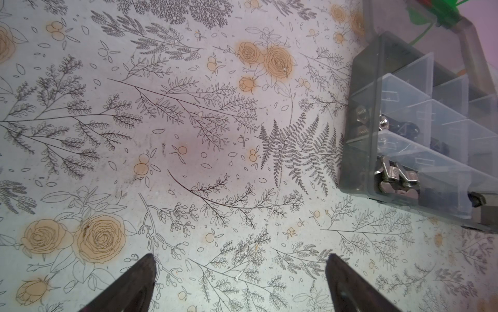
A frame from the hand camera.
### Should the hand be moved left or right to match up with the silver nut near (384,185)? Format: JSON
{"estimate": "right"}

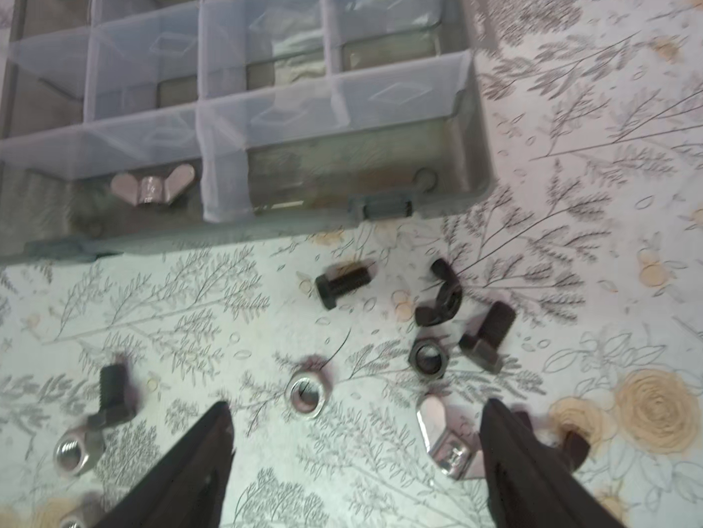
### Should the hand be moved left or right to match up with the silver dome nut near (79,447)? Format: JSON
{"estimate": "left"}

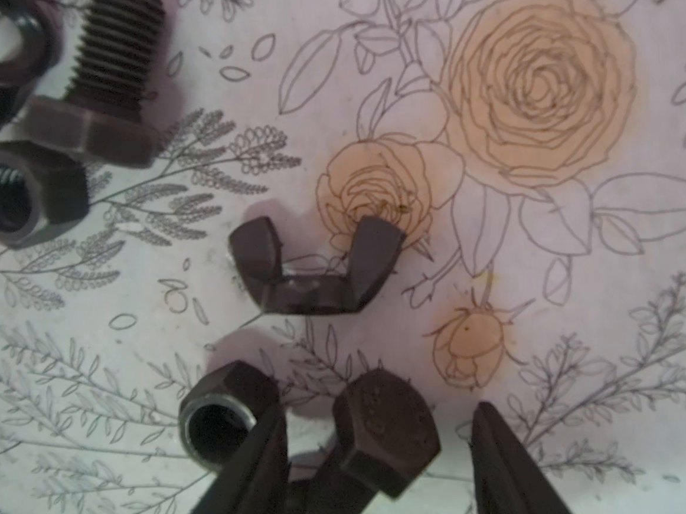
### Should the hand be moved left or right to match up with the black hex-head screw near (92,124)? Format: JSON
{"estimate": "left"}

